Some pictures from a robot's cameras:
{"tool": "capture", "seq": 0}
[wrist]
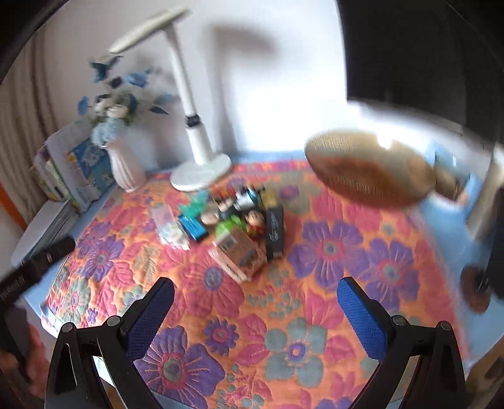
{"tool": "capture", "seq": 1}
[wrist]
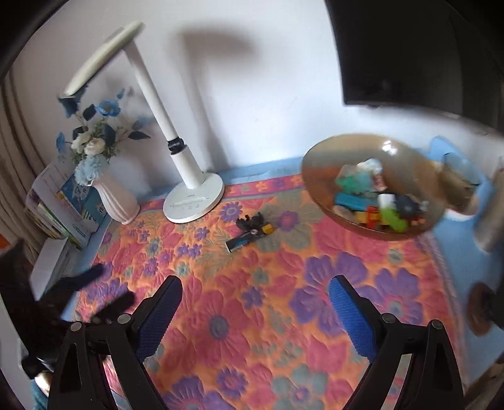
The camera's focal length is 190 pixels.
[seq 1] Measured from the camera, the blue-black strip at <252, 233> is 31.9 centimeters away.
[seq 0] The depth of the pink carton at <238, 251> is 23.0 centimeters.
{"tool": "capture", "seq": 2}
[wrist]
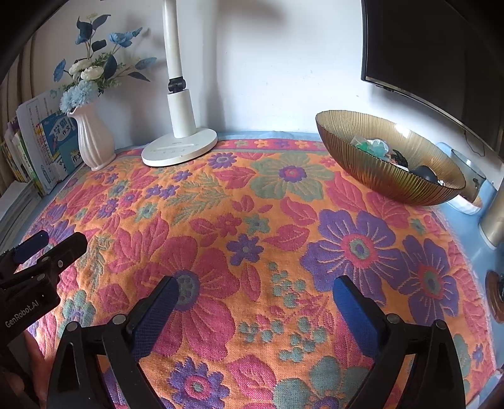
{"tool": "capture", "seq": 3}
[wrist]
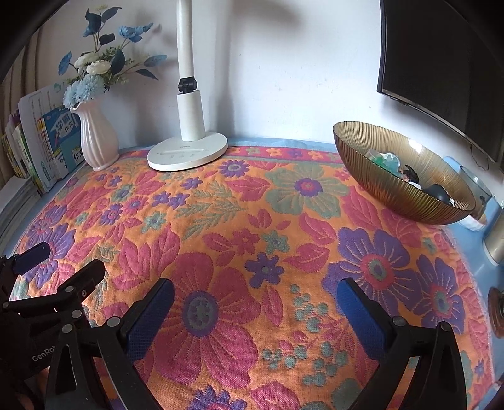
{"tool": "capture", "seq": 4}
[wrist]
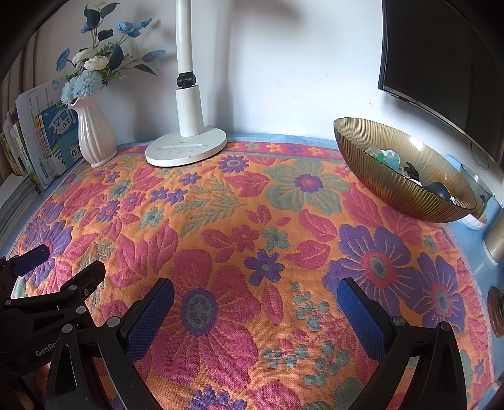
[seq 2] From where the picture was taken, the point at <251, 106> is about 39.0 centimeters away.
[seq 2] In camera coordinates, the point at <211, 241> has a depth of 18.1 centimeters.
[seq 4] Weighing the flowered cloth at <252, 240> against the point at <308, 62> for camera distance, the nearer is the flowered cloth at <252, 240>.
